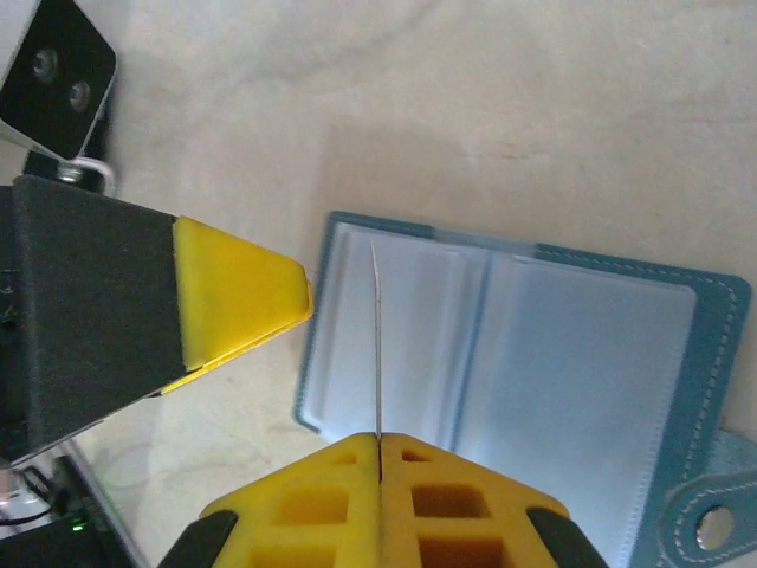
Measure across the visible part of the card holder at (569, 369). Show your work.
Actual size ≈ 15.8 cm
Edges: (304, 358), (716, 428)
Size in pixels = sqrt((716 - 304)^2 + (428 - 358)^2) = 418 px
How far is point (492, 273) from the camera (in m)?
0.16
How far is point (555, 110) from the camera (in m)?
0.16
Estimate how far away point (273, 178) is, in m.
0.25
